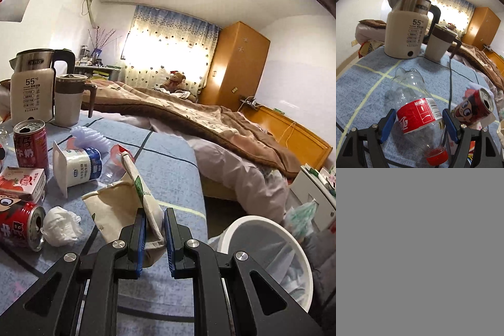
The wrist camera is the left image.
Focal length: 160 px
The segment joining point 280,207 and the white bin at 268,261 has a length of 0.613 metres.
The actual distance between the crumpled tissue at 61,228 and the flattened paper carton at 129,207 is close to 0.068 metres.
From the lens, the white bin at 268,261 is about 0.252 metres away.
The distance between the lens and the crumpled tissue at 61,228 is 0.114 metres.
Point 129,118 and point 255,152 are 0.674 metres apart.
